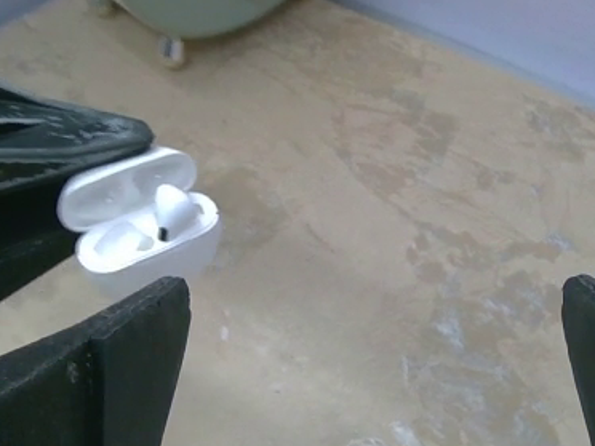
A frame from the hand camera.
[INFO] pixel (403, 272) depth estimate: 409 mm
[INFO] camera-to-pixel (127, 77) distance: 578 mm
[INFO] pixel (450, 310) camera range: 386 mm
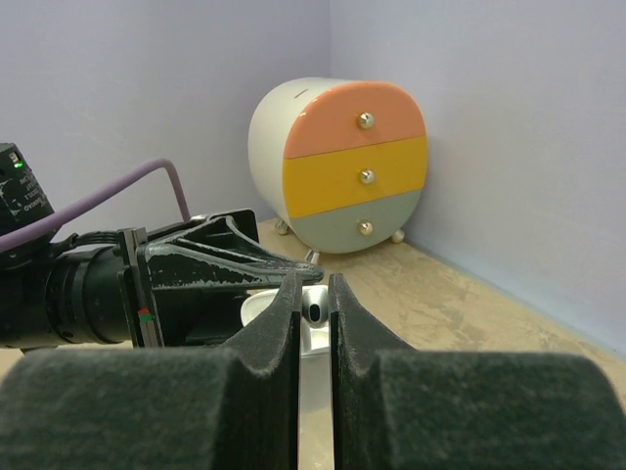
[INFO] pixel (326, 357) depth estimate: 148 mm
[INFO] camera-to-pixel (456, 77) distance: 505 mm
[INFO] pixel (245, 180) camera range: 715 mm
